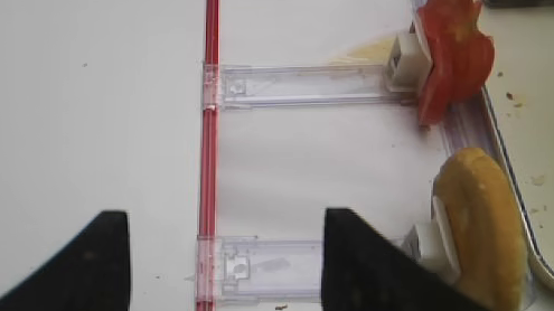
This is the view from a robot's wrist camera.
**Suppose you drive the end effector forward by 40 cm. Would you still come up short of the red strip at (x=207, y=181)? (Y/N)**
N.

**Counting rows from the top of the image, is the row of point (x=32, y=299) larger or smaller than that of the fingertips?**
Larger.

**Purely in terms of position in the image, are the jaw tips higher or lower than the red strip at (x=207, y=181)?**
Lower.

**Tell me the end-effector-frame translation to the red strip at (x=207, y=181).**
0.9 cm to the left, 9.8 cm down and 21.9 cm forward.

